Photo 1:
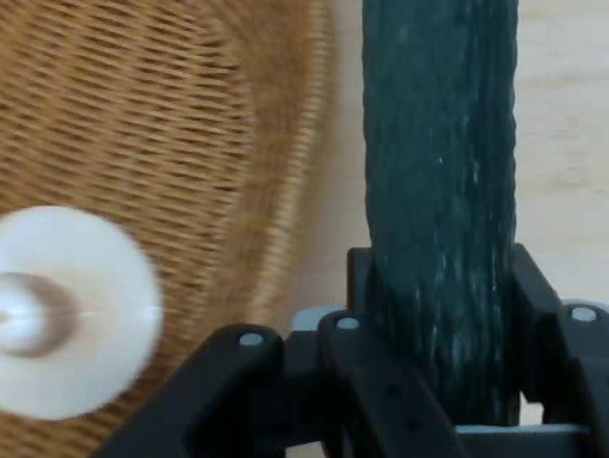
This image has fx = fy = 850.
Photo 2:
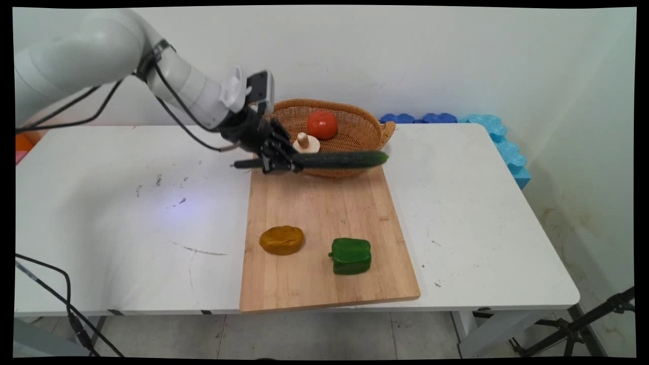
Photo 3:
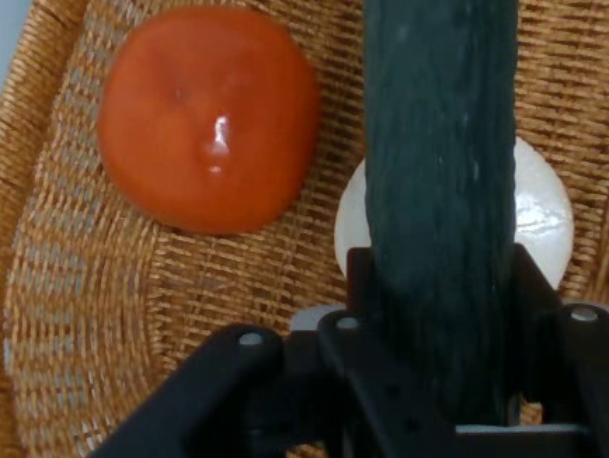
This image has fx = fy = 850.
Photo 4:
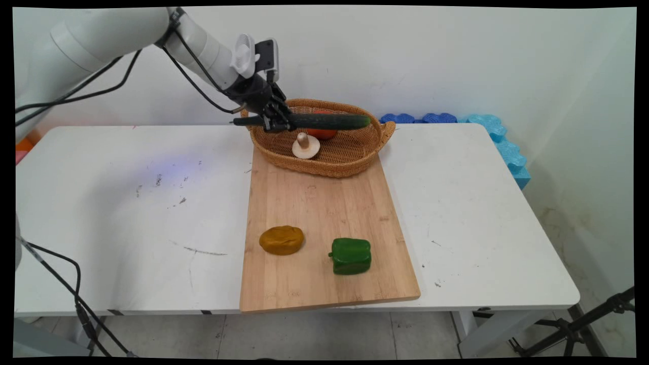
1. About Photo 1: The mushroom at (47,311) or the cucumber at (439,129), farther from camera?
the mushroom
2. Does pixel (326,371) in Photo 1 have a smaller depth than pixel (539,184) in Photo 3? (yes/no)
yes
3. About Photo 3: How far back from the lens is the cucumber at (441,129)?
15.7 cm
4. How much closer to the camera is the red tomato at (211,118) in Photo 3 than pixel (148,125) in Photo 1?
5.9 cm
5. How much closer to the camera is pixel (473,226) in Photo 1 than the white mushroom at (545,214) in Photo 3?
12.0 cm
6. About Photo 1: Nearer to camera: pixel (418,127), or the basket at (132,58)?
pixel (418,127)
